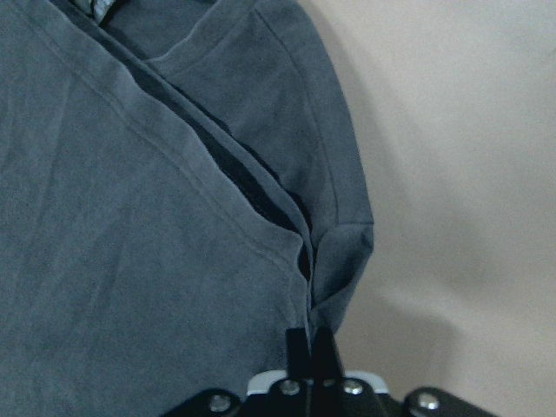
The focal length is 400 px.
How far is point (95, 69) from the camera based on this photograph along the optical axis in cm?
19.8

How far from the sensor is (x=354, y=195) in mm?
165

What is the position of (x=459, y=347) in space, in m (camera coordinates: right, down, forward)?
(0.073, 0.057, 0.163)

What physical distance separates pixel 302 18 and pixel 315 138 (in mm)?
53

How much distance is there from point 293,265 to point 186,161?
6.9 cm

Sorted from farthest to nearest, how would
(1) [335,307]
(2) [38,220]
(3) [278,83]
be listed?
1. (2) [38,220]
2. (3) [278,83]
3. (1) [335,307]

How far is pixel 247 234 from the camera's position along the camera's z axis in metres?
0.177

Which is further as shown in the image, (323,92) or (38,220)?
(38,220)

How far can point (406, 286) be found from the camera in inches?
6.65

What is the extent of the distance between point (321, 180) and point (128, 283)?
0.341 feet

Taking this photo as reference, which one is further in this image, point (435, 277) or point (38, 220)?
point (38, 220)

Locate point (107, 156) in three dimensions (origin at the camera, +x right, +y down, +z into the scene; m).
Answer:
(-0.085, -0.025, 0.198)

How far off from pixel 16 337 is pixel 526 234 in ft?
0.785

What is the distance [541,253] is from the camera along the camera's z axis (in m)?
0.158

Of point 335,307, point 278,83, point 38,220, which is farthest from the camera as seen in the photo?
point 38,220

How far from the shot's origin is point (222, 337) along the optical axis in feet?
0.584

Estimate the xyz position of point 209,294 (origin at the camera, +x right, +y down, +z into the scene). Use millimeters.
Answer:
(-31, 39, 181)

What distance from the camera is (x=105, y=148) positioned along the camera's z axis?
0.198 meters

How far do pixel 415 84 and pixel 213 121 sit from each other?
9.1 centimetres

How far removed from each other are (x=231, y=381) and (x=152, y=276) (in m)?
0.060

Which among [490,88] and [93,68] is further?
[93,68]

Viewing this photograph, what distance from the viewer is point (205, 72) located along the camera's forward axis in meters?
0.188

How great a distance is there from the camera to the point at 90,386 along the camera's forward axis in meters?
0.192
